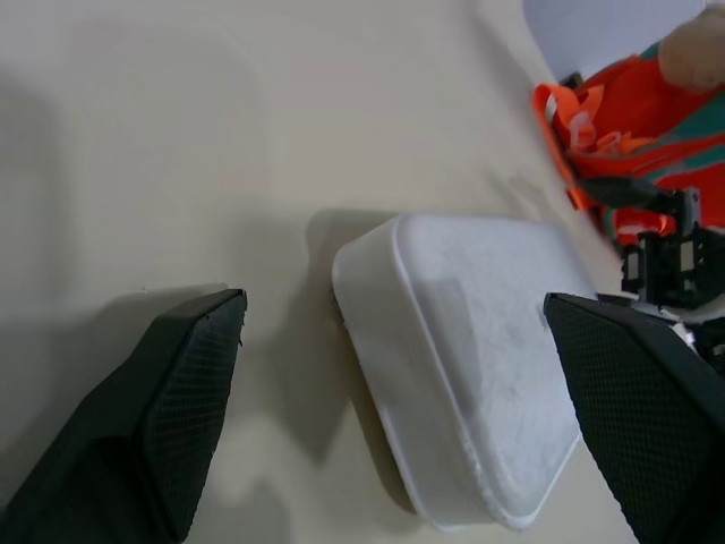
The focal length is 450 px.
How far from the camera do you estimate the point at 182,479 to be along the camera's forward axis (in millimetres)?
68

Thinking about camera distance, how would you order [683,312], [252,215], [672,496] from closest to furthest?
[672,496] < [252,215] < [683,312]

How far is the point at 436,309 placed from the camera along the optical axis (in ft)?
0.35

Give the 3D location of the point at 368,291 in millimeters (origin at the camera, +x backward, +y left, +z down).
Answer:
(-116, -2, 5)

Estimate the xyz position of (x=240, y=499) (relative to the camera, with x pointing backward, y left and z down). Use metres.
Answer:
(-0.090, 0.025, 0.046)

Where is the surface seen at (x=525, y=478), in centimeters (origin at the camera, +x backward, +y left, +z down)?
(-10.7, -3.9, 5.0)

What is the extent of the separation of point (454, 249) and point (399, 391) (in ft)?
0.14

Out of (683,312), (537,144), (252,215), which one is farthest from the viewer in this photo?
(537,144)

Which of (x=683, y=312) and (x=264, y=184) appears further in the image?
(x=683, y=312)

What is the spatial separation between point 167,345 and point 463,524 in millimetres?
86

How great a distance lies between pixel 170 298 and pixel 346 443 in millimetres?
58

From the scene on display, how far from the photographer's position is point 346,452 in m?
0.12

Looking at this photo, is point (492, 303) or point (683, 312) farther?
point (683, 312)

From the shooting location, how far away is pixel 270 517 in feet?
0.31

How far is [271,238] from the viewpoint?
122 millimetres

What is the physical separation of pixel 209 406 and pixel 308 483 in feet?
0.13

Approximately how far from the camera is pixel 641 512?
67 millimetres

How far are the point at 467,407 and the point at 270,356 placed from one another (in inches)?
1.90

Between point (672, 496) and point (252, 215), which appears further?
point (252, 215)

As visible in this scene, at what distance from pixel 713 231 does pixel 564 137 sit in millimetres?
262

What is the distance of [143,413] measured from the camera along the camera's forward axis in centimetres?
5.8

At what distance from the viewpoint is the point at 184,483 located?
6.9cm

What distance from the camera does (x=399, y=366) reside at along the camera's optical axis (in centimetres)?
11.2
